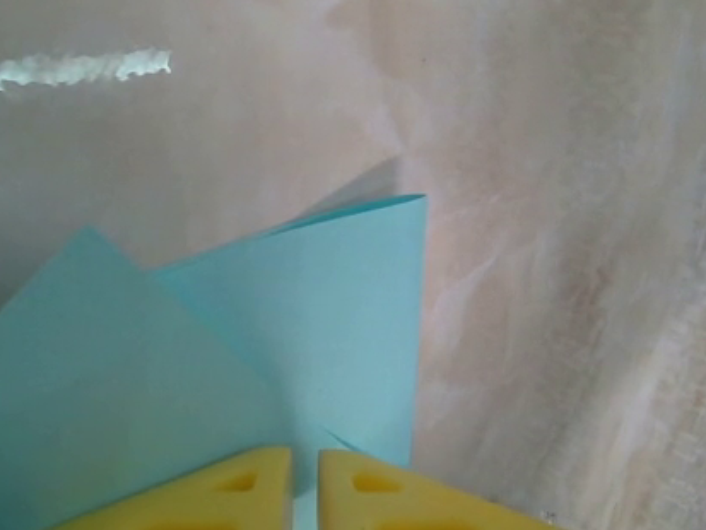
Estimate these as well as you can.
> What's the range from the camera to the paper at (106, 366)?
6.8 centimeters
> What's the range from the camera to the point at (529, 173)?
13.5 centimeters
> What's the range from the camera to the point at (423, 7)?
9.5 centimeters
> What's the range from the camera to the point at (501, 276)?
13.6 centimeters
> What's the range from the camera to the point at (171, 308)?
7.3 centimeters
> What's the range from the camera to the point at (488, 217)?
12.6 centimeters
